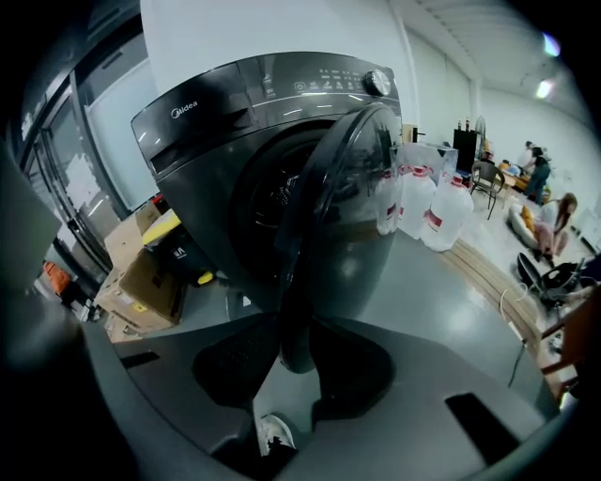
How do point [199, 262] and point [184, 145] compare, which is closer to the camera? point [184, 145]
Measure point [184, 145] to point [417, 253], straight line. 1.103 m
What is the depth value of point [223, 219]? 0.254 m
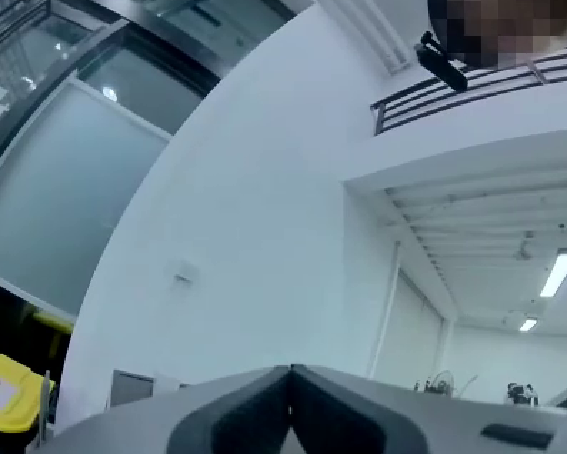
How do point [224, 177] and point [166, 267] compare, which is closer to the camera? point [166, 267]
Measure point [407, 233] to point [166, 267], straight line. 2.359 m
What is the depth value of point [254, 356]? 1.046 m
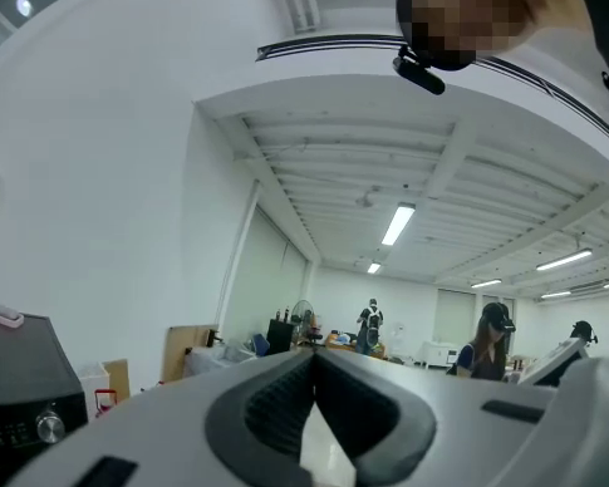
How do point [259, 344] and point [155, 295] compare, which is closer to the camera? point [155, 295]
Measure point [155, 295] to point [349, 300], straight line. 5.120 m
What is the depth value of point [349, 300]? 5.401 m
